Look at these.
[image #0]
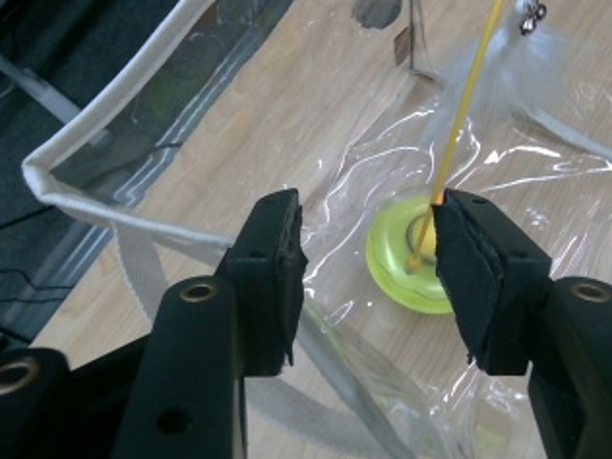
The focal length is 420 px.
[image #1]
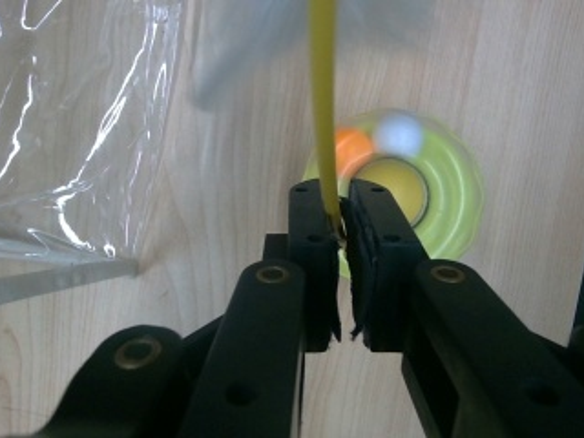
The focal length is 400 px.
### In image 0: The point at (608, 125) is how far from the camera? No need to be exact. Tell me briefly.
The depth of the point at (608, 125) is 303 mm.

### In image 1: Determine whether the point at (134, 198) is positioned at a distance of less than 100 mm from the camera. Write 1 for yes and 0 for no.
0

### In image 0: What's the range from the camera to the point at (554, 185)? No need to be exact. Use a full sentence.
From the look of it, the point at (554, 185) is 302 mm from the camera.

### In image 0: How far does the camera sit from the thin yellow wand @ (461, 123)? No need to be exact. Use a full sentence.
The distance from the camera to the thin yellow wand @ (461, 123) comes out to 336 mm.

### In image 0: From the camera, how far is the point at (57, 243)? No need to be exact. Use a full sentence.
The camera is separated from the point at (57, 243) by 1278 mm.

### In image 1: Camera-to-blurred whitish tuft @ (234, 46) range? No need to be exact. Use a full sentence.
The camera sees the blurred whitish tuft @ (234, 46) at a depth of 242 mm.

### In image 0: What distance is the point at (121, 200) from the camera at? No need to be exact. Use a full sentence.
The z-distance from the camera to the point at (121, 200) is 414 mm.

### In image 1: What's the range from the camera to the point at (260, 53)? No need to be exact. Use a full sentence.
In camera coordinates, the point at (260, 53) has a depth of 240 mm.

